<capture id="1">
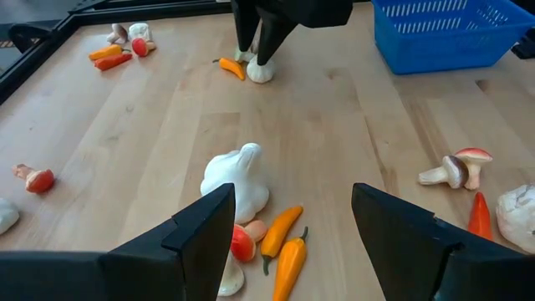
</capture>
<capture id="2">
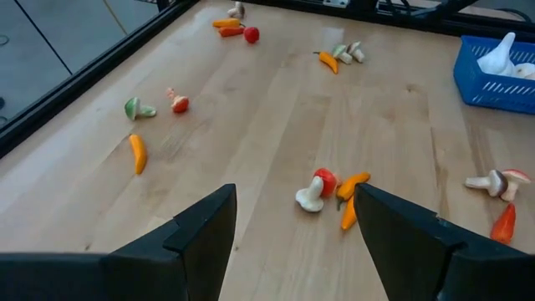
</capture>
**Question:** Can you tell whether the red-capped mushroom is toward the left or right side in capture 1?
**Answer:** Left.

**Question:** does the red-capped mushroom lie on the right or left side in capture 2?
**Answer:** Right.

